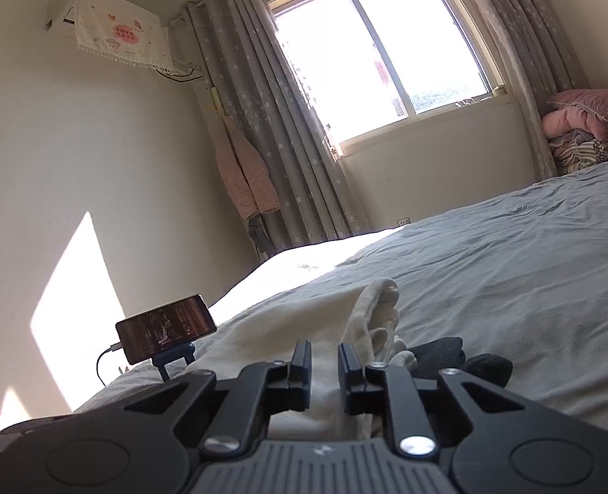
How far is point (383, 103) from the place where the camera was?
2102mm

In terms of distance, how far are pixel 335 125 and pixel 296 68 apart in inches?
19.23

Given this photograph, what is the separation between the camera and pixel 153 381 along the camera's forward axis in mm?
481

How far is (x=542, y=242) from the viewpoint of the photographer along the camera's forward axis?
1.462 ft

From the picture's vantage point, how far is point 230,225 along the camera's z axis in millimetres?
2256

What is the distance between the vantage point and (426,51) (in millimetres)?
1950

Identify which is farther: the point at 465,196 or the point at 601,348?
the point at 465,196

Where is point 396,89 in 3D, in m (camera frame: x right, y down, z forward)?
(0.618, -1.091, 2.054)

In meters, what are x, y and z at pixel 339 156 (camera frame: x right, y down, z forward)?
(0.221, -0.576, 2.070)

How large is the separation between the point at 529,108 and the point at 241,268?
2141 mm

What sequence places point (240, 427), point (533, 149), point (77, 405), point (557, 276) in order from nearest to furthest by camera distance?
point (240, 427), point (557, 276), point (77, 405), point (533, 149)

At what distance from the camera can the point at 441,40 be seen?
189.8cm

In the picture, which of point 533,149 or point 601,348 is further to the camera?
point 533,149

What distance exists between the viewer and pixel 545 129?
59.01 inches

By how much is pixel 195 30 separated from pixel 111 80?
38.19 inches

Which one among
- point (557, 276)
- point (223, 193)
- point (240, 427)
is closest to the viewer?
point (240, 427)

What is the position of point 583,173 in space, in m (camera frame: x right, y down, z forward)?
(0.929, -0.267, 0.811)

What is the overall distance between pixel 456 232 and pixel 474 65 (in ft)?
6.154

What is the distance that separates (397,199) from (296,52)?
1.296 m

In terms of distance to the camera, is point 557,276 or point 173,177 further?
point 173,177

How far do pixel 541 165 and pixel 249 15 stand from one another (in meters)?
2.200

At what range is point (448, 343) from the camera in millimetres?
228

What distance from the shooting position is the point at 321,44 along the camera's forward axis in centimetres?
211.2
